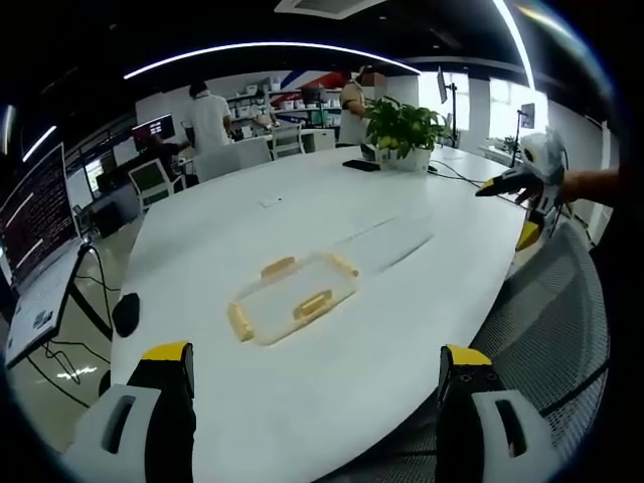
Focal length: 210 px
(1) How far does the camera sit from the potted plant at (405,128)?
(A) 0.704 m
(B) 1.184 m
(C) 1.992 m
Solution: (A) 0.704 m
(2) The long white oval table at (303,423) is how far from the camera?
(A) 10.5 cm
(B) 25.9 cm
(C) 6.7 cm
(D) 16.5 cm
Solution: (D) 16.5 cm
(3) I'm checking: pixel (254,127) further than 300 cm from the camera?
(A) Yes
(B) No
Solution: (A) Yes
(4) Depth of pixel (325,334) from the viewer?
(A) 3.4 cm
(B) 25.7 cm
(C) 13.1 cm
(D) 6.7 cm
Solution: (B) 25.7 cm
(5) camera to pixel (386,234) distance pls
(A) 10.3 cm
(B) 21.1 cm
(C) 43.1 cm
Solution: (C) 43.1 cm
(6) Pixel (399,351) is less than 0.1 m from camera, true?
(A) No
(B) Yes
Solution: (A) No
